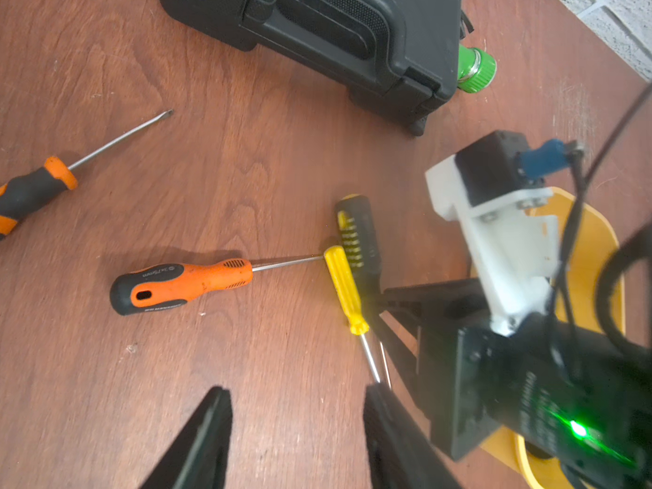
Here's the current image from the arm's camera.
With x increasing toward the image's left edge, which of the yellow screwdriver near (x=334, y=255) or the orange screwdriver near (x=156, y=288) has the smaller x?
the yellow screwdriver
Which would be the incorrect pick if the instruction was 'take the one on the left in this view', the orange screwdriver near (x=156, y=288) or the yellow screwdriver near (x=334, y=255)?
the yellow screwdriver
